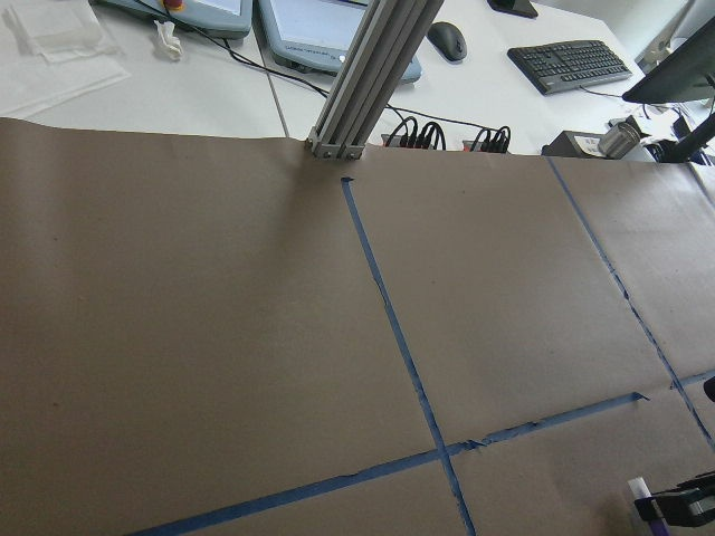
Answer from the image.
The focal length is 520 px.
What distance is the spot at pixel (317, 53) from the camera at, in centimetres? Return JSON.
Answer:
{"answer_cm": 89.7}
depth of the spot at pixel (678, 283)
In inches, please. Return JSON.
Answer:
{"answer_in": 32.5}
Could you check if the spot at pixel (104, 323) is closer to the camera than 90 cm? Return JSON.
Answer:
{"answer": true}
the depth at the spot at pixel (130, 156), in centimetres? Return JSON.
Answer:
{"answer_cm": 54.7}
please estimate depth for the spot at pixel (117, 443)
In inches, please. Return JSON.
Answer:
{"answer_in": 15.9}
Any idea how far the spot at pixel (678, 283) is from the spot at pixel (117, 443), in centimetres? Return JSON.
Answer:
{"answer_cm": 82.2}
